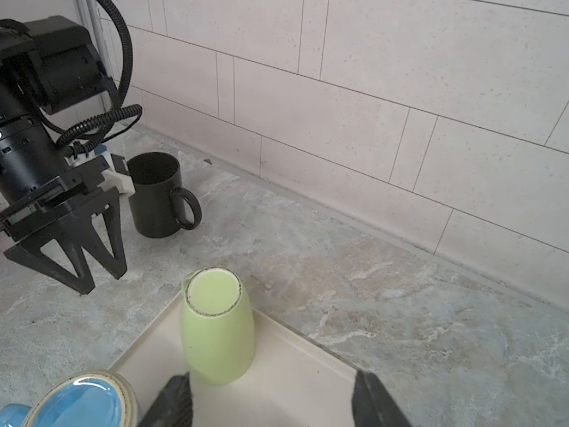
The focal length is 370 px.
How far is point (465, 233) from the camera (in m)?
0.550
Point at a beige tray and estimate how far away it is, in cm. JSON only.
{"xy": [277, 416], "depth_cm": 39.2}
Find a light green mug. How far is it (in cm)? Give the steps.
Pixel: (215, 302)
Opposite edges: (214, 267), (220, 385)
Size in pixels = √((220 − 214)² + (385 − 267)²) = 118 px
Actual size ≈ 12.5 cm
Depth = focal length × actual size / size in pixels = 370 × 12.5 / 118 = 39.2 cm
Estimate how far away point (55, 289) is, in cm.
50.1
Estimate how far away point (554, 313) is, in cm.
50.4
